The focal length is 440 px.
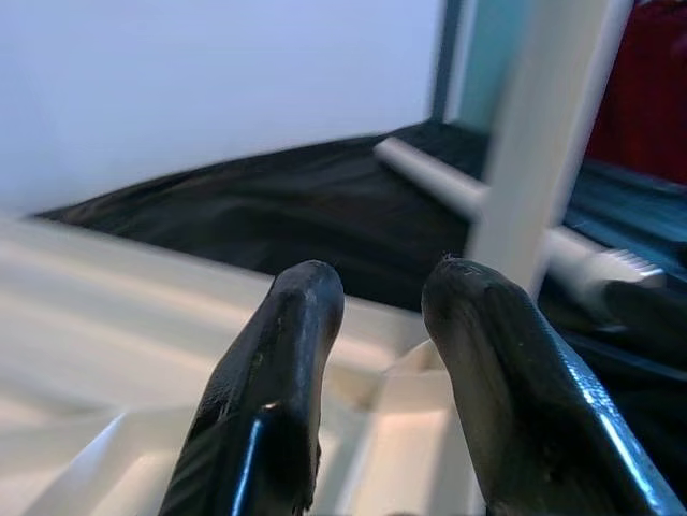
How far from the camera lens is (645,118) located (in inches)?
33.92

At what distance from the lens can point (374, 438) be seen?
202mm

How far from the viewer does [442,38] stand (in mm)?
768

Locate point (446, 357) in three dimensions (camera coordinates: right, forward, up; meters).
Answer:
(0.019, 0.087, -0.020)

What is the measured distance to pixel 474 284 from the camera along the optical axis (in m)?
0.079

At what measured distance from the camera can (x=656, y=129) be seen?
85.4cm

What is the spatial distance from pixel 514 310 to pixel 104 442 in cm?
19.2

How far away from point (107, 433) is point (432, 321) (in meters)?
0.168

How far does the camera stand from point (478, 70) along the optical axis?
0.867 m

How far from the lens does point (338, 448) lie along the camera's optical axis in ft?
0.641

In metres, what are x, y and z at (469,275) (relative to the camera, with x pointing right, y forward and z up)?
(0.023, 0.083, -0.003)

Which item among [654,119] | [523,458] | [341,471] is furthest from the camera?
[654,119]

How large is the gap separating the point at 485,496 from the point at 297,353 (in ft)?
0.127

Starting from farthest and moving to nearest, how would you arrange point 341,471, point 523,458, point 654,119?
point 654,119 → point 341,471 → point 523,458

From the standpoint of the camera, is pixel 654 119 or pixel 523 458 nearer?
pixel 523 458

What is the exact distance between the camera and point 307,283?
3.27 inches

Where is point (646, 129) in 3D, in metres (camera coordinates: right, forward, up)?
(0.588, 0.864, 0.258)

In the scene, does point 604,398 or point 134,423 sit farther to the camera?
point 134,423

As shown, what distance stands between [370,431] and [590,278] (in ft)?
0.688

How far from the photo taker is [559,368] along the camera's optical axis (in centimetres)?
6.0

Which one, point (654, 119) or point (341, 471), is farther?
point (654, 119)

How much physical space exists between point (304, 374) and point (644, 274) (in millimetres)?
305
